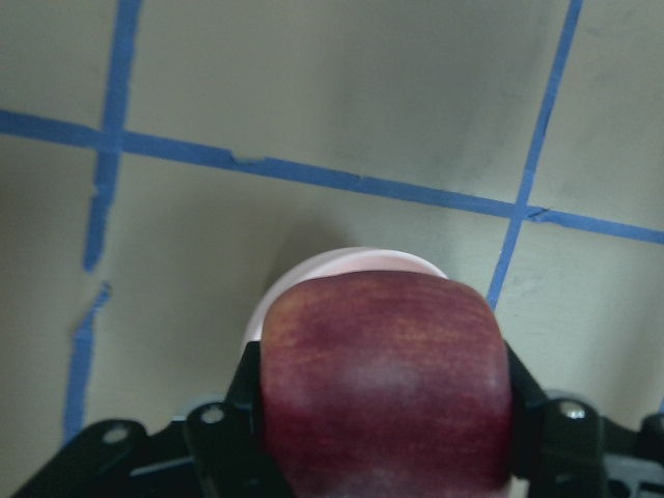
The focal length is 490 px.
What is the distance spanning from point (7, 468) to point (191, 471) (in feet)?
0.73

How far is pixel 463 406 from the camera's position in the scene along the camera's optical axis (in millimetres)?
126

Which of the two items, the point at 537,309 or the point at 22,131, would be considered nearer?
the point at 22,131

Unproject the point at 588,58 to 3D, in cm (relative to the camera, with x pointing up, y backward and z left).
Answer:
(12.0, -30.8, -15.8)

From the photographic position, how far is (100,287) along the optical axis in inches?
9.18

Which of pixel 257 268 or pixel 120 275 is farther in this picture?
pixel 257 268

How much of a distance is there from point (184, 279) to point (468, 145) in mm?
180

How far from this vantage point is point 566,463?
8.4cm

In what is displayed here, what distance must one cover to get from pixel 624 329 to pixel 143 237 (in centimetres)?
36.7

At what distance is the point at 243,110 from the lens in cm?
23.7

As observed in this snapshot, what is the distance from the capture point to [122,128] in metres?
0.22

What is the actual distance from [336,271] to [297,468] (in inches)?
4.42

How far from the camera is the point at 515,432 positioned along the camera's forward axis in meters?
0.12

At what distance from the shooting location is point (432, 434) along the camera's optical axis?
0.12m

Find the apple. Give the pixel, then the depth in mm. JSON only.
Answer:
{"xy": [383, 385], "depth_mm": 133}

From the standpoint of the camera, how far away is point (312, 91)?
24.7 cm

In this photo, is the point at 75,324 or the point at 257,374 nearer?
the point at 257,374

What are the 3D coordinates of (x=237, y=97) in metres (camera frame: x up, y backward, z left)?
(0.072, -0.234, 0.050)
